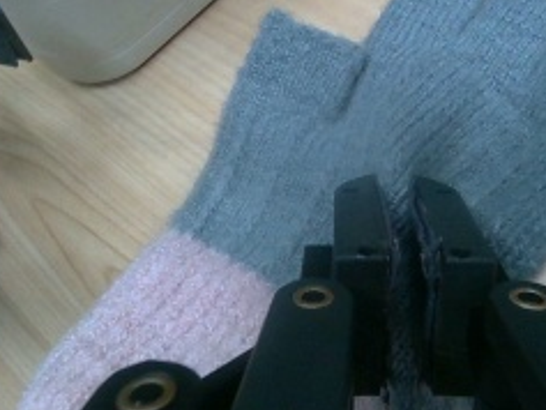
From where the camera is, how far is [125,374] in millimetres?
64

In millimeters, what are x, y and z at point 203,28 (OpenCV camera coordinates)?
(-33, -86, 249)

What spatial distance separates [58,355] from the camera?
0.580ft

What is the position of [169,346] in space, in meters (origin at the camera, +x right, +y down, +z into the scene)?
(-0.031, 0.044, 0.162)

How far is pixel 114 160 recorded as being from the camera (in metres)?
0.225

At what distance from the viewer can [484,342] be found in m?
0.071

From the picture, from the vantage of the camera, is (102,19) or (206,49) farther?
(206,49)

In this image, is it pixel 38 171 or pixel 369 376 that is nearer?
pixel 369 376

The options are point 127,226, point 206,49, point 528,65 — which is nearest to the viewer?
point 528,65

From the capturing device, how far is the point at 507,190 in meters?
0.102

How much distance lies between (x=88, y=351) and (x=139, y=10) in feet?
0.453

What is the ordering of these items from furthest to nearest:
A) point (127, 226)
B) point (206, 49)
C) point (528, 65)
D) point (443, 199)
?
1. point (206, 49)
2. point (127, 226)
3. point (528, 65)
4. point (443, 199)

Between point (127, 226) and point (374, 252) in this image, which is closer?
point (374, 252)

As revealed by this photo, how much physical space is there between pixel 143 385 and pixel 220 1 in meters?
0.230

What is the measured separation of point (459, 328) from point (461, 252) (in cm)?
1.2

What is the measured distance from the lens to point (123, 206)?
8.44 inches

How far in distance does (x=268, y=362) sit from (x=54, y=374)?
0.458 ft

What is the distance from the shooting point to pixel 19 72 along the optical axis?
0.257m

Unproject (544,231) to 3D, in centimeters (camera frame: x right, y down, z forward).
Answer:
(5.7, 0.6, 9.8)

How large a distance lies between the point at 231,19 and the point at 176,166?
0.084 meters

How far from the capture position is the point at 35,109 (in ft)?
0.802

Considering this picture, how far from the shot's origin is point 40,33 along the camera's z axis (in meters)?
0.210
